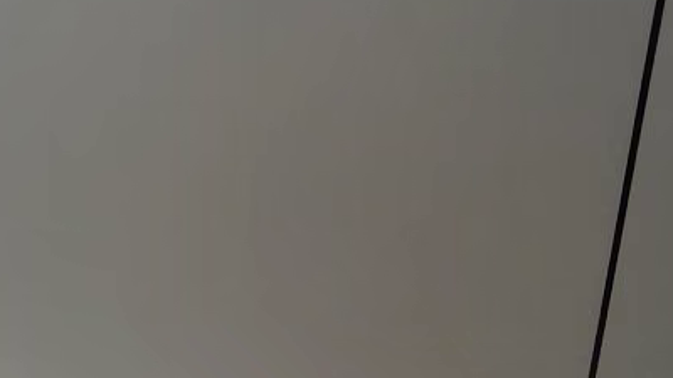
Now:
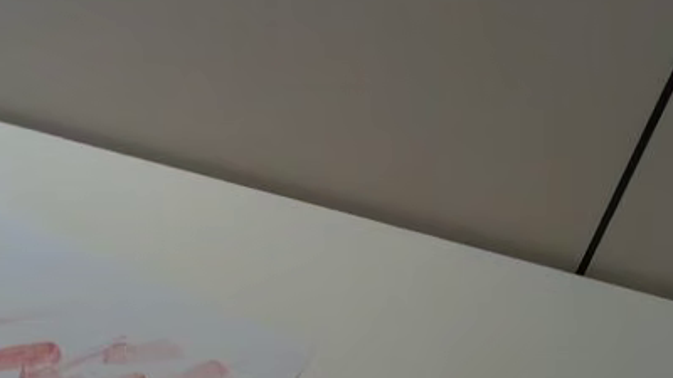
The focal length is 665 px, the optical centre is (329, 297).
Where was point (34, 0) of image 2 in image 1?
[118, 354]
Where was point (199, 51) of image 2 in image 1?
out of view
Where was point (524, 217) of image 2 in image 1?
out of view
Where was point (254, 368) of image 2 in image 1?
out of view
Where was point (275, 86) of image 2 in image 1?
out of view
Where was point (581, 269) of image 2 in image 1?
out of view
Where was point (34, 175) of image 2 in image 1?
out of view
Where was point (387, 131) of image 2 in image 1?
out of view
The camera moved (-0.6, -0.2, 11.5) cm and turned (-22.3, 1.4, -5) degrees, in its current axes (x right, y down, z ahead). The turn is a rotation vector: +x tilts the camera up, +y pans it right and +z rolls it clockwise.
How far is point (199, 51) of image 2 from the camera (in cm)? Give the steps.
Same point in image 1: out of view, so can't triangulate
Depth ≈ 34.3 cm
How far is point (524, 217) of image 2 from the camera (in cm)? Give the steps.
Same point in image 1: out of view, so can't triangulate
Depth ≈ 34.7 cm
